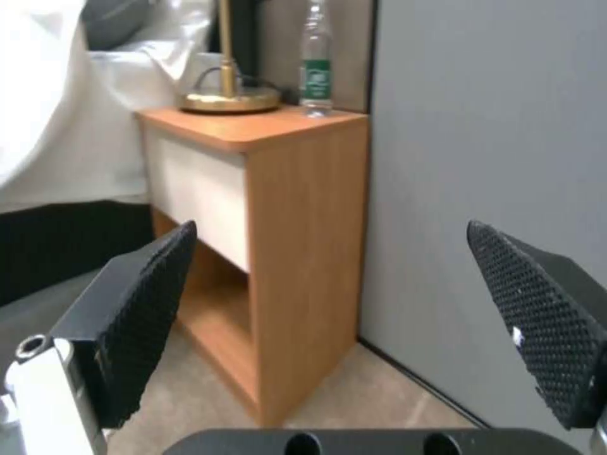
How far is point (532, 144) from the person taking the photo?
448mm

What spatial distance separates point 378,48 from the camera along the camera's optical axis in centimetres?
58.2

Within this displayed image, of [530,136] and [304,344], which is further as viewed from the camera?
[304,344]

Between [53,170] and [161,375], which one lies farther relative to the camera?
[161,375]

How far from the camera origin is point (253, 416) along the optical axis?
24.52 inches

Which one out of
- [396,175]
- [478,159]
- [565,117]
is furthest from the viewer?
[396,175]

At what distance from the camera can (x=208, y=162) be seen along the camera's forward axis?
1.680ft

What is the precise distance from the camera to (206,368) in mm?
735

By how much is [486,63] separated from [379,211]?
0.891 feet

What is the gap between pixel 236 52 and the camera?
776 mm

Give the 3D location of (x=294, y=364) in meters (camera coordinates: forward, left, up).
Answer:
(0.607, 0.019, -0.204)

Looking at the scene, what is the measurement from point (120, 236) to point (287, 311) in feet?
1.483

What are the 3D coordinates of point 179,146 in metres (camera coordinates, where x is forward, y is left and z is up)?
(0.570, 0.233, 0.113)

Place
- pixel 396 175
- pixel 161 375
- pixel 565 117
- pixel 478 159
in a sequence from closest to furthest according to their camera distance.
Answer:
pixel 565 117 → pixel 478 159 → pixel 396 175 → pixel 161 375

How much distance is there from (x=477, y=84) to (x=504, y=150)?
8.7 centimetres

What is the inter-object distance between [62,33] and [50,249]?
32.4 cm

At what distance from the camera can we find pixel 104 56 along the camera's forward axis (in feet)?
1.998

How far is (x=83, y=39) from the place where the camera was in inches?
20.86

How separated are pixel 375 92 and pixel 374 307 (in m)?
0.355

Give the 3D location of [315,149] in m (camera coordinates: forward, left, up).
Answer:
(0.508, -0.019, 0.097)

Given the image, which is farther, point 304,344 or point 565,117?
point 304,344

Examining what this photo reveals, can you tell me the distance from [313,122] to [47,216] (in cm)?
53.9

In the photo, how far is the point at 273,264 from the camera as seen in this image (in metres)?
0.487
